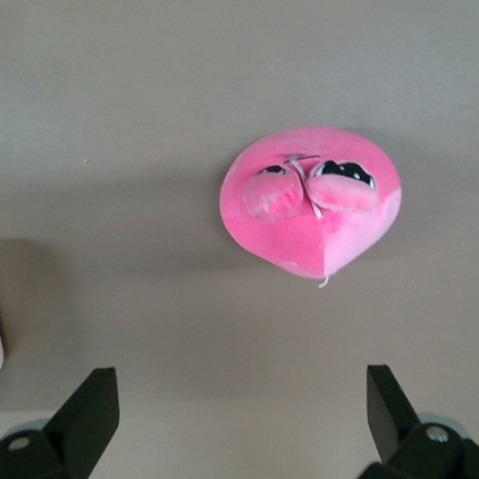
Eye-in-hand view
**To slide the black-and-white spotted eye seen at (351, 170) to the horizontal centre of the photo, which way should it move, left or right?**
left

**If the gripper swept sideways toward the hot-pink plush toy seen at (310, 195), which of its sides, right or left, would the gripper reach first, as seen from the camera?**
left

